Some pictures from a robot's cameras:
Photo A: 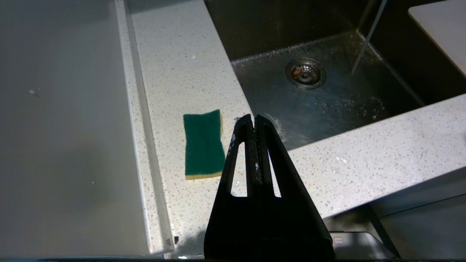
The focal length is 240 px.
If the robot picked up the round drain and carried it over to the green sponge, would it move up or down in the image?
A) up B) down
B
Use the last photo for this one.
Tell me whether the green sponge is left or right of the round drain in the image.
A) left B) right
A
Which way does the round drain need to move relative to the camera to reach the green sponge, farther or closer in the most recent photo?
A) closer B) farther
A
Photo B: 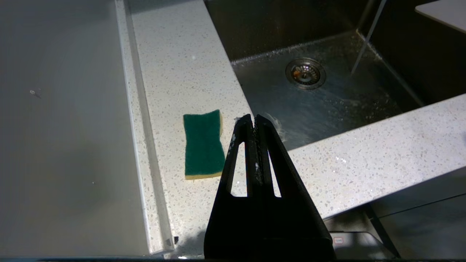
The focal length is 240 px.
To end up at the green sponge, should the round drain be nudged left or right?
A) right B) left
B
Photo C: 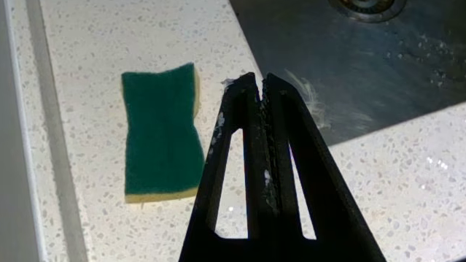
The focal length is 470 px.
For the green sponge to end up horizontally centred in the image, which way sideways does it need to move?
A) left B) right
B
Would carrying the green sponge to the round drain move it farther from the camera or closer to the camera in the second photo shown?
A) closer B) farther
B
